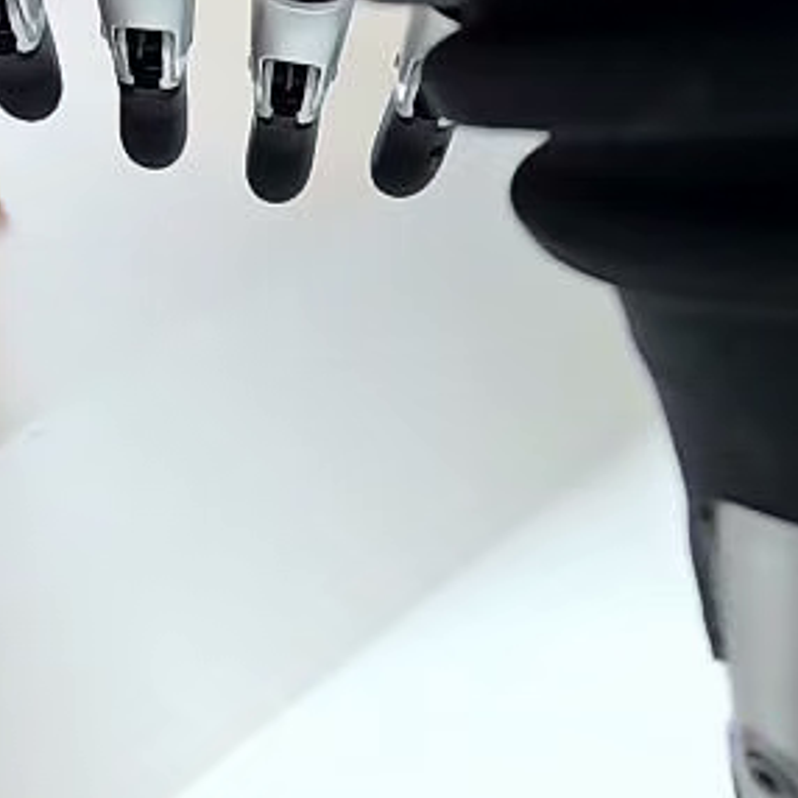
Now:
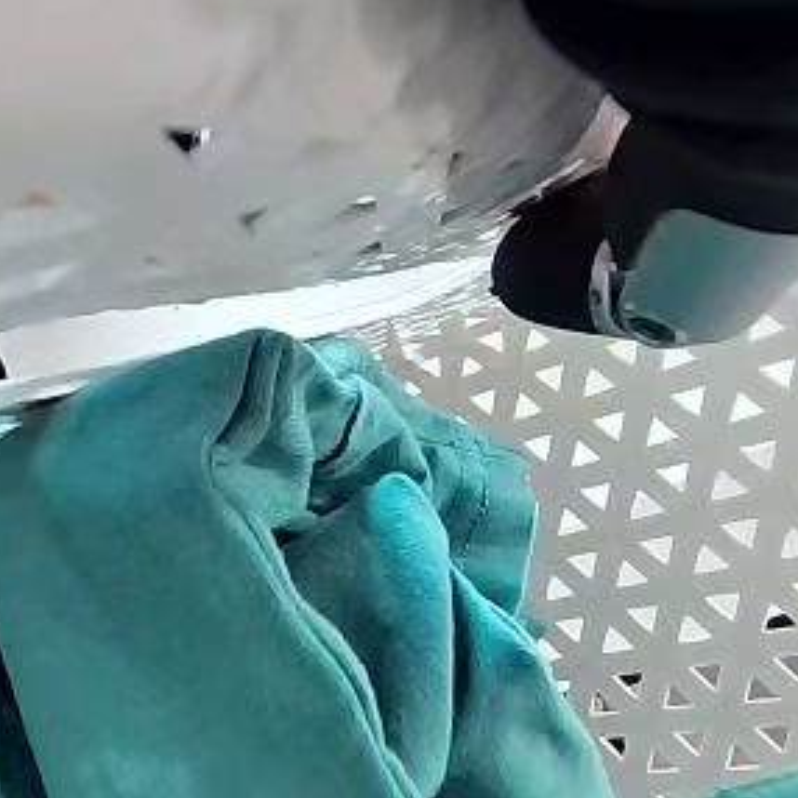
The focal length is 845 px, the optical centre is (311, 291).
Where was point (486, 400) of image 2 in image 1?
out of view
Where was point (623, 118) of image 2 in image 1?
moved
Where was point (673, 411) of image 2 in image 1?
out of view
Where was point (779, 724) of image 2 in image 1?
out of view
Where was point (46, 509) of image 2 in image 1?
out of view
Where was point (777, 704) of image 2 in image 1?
out of view
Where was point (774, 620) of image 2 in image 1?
out of view
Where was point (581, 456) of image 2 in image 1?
out of view
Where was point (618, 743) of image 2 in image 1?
out of view
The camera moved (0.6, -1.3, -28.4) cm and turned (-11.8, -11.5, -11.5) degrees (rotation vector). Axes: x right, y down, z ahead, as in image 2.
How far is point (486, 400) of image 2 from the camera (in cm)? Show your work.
Same point in image 1: out of view, so can't triangulate
Depth by eye ~ 22.3 cm
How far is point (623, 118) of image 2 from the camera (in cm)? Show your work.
Same point in image 1: it moved, so can't triangulate
Depth by eye ~ 8.4 cm
